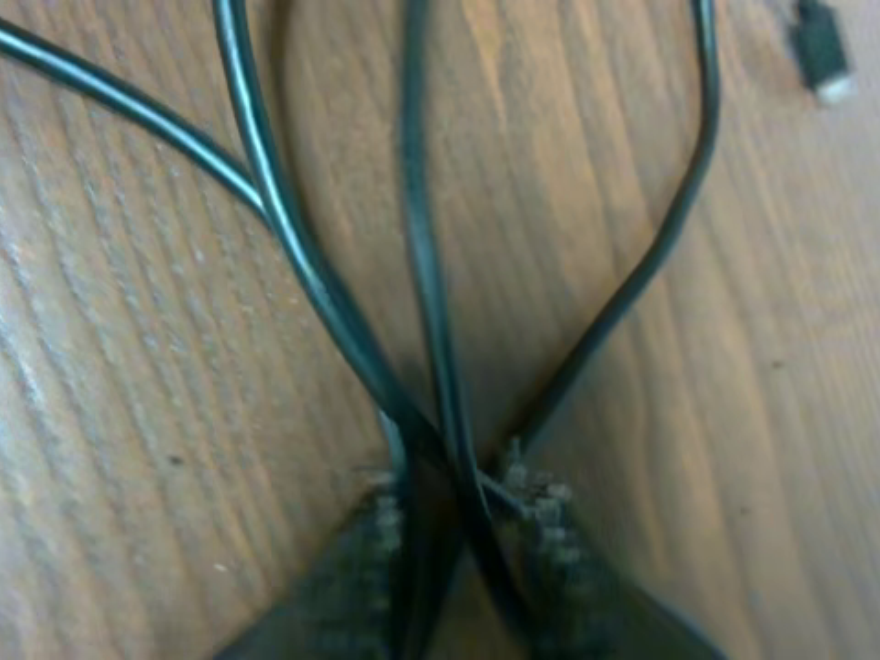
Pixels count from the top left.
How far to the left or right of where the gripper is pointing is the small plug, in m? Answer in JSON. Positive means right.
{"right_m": 0.117}
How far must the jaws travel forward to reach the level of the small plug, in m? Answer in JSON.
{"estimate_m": 0.136}
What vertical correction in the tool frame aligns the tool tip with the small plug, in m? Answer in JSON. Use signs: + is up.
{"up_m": 0.078}
